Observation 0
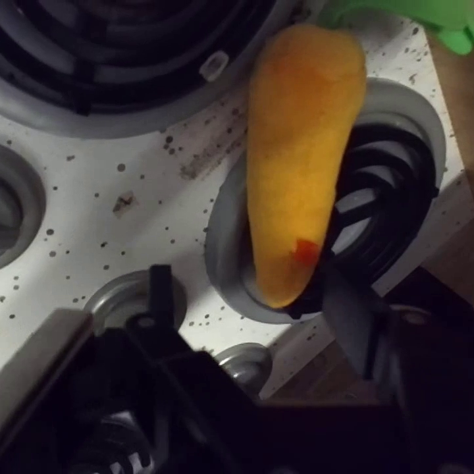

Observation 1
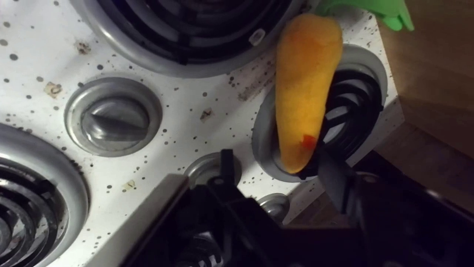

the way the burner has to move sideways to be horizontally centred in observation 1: left.
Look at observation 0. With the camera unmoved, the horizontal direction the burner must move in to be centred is left.
